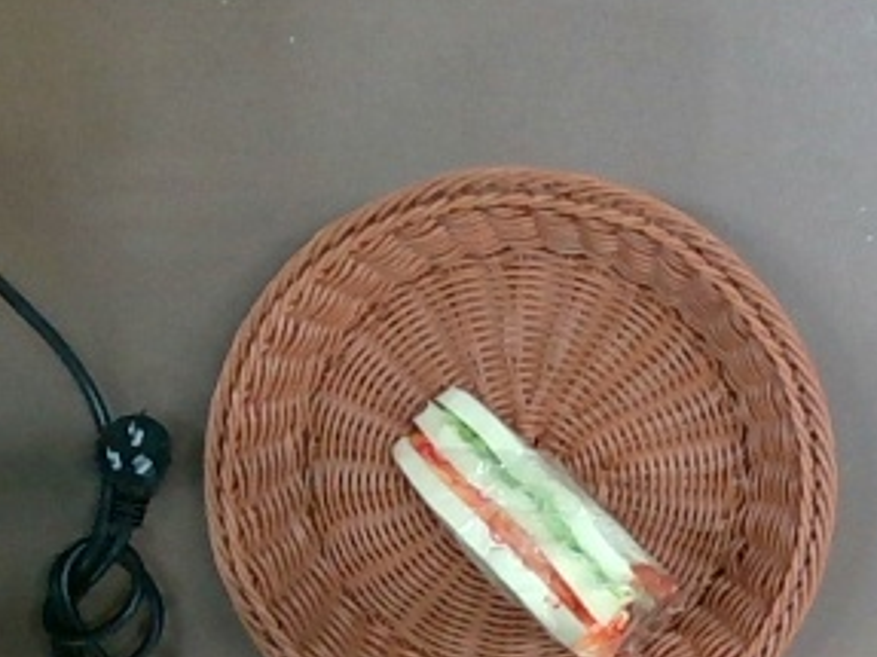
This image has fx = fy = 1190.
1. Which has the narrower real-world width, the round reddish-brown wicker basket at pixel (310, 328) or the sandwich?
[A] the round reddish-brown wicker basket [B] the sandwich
B
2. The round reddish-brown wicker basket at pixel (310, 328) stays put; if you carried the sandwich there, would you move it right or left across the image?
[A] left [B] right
A
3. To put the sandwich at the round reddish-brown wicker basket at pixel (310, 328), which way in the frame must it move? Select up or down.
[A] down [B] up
B
